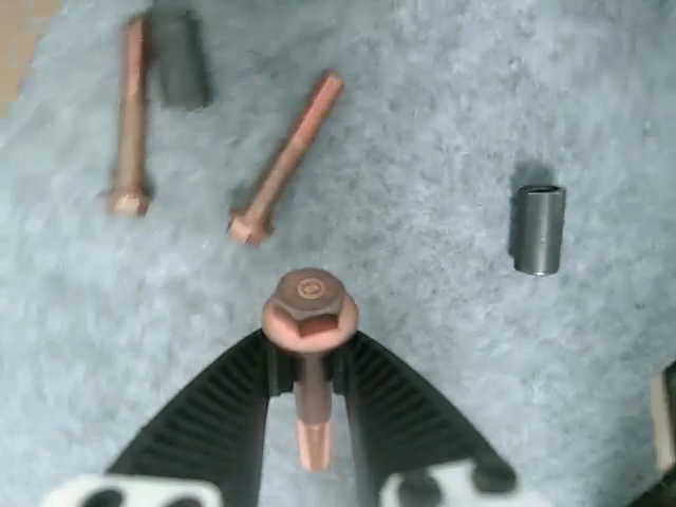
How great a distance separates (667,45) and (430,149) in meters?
0.096

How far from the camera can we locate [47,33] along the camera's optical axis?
0.185m

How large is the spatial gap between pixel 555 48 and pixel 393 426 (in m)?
0.161

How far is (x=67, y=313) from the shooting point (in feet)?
0.721

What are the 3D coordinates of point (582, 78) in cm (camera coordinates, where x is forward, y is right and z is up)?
(18.5, 9.5, 6.8)

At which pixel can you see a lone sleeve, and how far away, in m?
[539, 228], 0.188 m

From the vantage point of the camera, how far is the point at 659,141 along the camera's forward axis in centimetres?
19.1

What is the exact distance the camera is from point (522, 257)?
0.636 feet

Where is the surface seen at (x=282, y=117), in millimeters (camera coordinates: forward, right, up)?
(192, -22, 55)

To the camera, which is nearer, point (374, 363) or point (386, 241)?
point (374, 363)

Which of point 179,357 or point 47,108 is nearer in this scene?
point 47,108

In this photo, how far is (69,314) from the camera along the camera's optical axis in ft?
0.722

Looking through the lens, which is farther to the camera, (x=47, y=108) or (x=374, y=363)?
(x=47, y=108)

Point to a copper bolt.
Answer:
(308,318)

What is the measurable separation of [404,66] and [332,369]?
12.5 centimetres

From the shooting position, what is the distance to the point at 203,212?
20.4 cm

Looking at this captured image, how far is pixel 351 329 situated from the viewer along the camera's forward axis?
0.372ft

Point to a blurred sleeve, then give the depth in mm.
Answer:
(181, 66), 174 mm

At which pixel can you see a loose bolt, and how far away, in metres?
[130, 117], 0.184 metres

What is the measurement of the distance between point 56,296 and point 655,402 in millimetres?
283

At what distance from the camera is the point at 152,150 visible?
19.7cm
